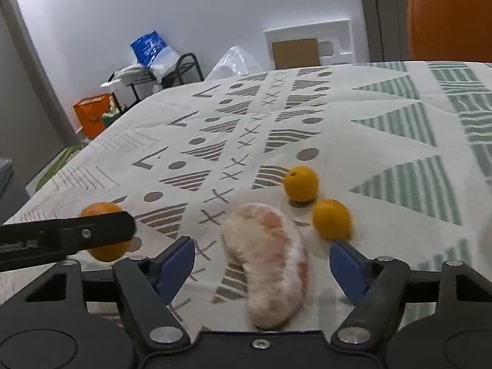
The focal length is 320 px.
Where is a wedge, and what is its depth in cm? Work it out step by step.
Position in the image: (273, 265)
Edges: (243, 272), (306, 250)
Apparent size = √((306 - 243)² + (272 - 250)²) = 67 px
Physical size ≈ 3.8 cm
Distance = focal length · physical size / apparent size = 320 · 3.8 / 67 = 18.1 cm
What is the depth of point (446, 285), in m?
0.07
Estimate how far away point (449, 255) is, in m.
0.15
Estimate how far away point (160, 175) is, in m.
0.29
